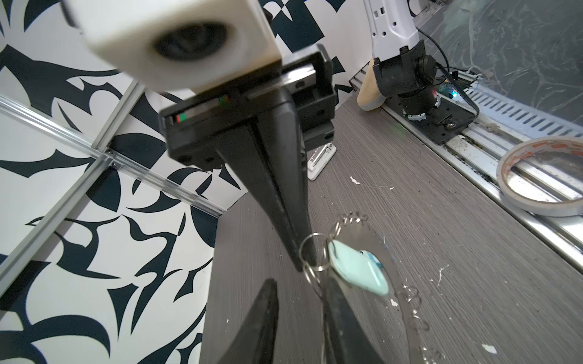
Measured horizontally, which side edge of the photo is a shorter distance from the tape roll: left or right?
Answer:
right
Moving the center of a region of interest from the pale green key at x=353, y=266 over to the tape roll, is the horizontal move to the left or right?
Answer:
right
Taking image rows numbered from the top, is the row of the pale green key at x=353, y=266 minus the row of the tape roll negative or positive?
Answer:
positive
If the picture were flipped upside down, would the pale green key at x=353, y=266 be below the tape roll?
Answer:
no
